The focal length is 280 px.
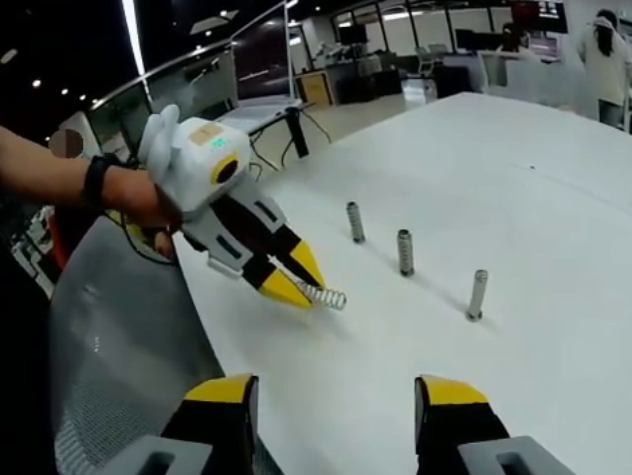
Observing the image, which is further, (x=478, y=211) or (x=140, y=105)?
(x=140, y=105)

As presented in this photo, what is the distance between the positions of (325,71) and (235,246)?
201.40 inches

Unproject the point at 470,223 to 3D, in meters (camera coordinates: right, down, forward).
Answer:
(0.207, -0.022, 0.343)

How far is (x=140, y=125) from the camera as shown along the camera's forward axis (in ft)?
15.54

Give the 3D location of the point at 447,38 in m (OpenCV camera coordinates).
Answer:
(2.436, -3.907, 4.043)

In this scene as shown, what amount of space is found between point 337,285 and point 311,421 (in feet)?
0.53

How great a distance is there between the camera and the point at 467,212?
363 millimetres

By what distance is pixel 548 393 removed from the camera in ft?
0.48

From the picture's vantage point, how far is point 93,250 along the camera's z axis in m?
0.32

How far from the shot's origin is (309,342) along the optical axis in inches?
10.75

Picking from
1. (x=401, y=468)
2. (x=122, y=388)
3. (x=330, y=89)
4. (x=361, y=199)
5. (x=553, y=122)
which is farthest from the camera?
(x=330, y=89)

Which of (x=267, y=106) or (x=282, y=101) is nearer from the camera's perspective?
(x=282, y=101)

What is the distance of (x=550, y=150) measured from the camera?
0.45 m

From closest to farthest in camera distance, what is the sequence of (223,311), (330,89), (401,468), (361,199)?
(401,468) → (223,311) → (361,199) → (330,89)

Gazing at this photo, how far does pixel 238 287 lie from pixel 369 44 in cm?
603.5

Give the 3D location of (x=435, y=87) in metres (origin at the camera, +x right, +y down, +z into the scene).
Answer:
(1.940, -2.537, 3.972)

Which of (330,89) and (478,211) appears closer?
(478,211)

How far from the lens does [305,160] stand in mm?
694

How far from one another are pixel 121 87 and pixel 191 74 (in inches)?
60.36

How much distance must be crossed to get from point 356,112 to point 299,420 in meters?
4.42

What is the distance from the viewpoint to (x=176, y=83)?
4.75 metres

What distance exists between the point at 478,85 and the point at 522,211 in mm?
4324

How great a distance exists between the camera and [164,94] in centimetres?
473.2
